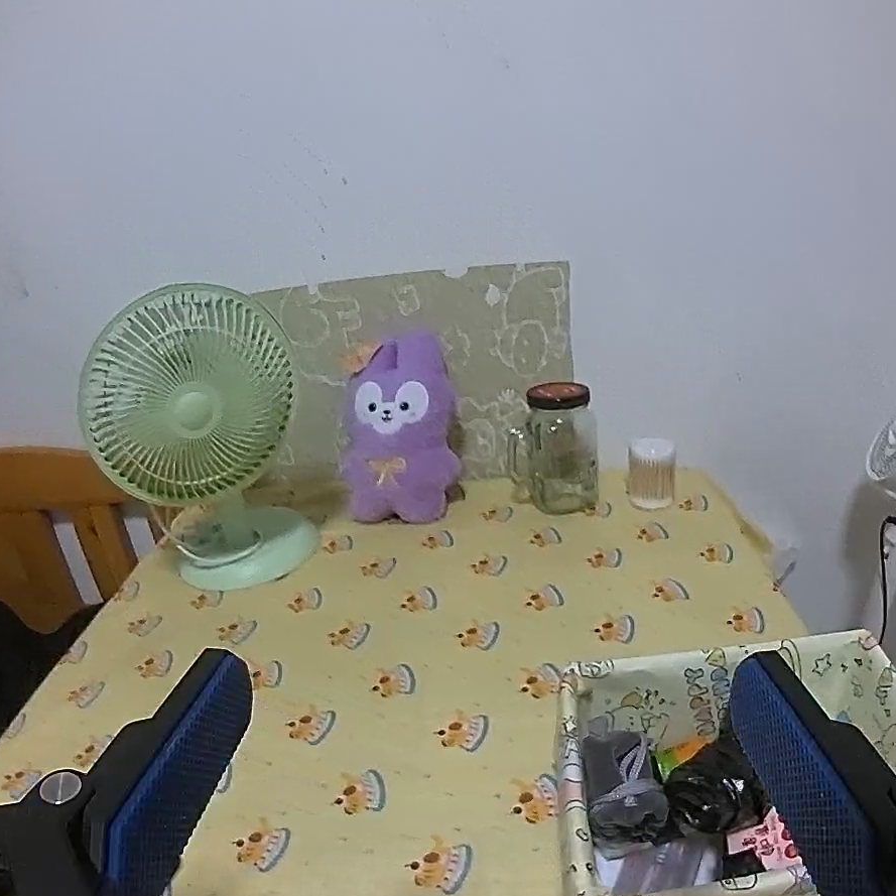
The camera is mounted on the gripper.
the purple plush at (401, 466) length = 22 cm.
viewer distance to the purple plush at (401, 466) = 71 cm.
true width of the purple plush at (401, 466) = 12 cm.
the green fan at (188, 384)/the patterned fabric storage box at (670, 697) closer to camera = The patterned fabric storage box.
